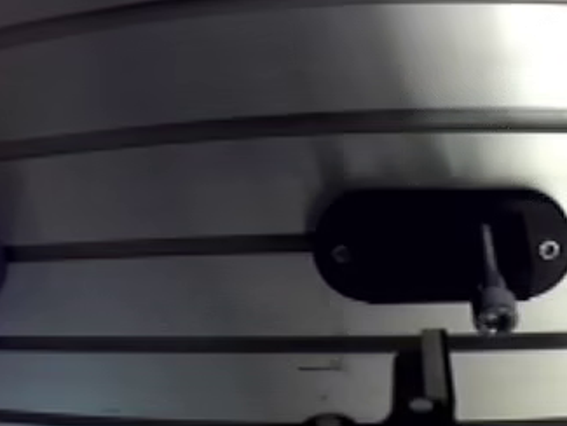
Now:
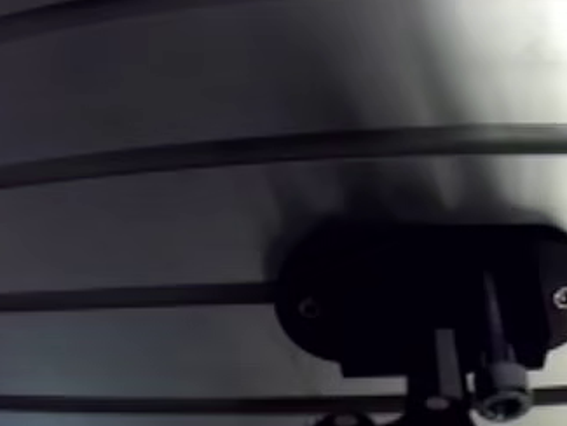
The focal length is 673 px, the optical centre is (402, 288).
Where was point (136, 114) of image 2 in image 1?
[205, 92]
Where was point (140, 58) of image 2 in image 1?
[210, 47]
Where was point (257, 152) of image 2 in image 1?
[301, 127]
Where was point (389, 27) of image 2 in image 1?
[410, 28]
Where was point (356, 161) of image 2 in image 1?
[381, 135]
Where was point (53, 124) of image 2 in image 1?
[133, 99]
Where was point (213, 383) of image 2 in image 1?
[254, 323]
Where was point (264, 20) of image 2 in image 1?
[311, 20]
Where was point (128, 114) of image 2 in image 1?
[197, 92]
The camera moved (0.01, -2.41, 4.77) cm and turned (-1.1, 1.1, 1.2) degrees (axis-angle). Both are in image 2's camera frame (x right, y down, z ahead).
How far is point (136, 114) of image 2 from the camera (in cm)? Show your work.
Match in image 1: (205, 92)
Lens distortion: too large to triangulate
Estimated depth ≈ 18.7 cm
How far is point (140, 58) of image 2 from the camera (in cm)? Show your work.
Match in image 1: (210, 47)
Lens distortion: too large to triangulate
Estimated depth ≈ 17.8 cm
